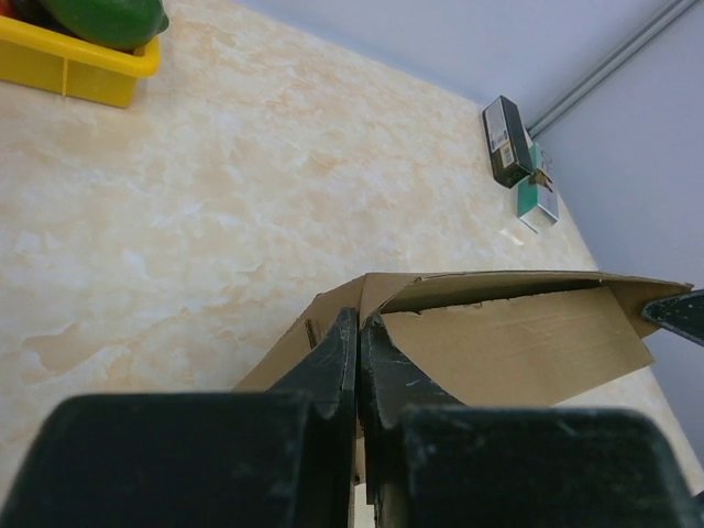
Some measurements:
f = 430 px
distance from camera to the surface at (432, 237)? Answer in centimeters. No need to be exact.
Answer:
54 cm.
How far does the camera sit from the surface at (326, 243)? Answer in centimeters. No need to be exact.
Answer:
44 cm.
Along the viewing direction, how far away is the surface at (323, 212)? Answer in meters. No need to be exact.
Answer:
0.46 m.
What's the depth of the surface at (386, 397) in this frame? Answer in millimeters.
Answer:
75 mm.
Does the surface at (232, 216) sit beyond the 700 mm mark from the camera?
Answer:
No.
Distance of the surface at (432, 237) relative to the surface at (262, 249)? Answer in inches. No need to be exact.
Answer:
9 in.
